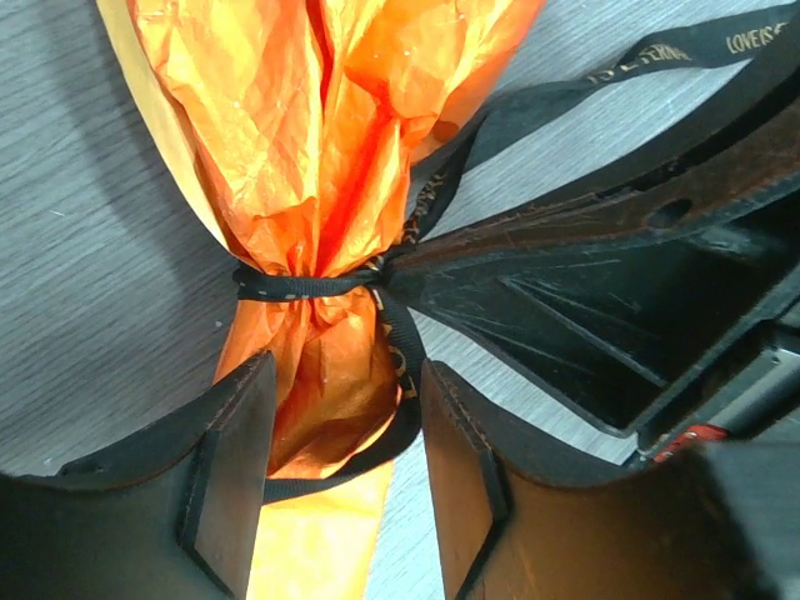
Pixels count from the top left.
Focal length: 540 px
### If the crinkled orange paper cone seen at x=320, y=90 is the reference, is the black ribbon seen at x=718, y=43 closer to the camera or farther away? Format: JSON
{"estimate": "farther"}

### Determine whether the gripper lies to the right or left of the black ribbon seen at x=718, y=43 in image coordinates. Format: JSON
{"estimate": "left"}

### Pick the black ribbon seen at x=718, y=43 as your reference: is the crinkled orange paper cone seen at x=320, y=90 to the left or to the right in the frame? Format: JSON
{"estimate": "left"}

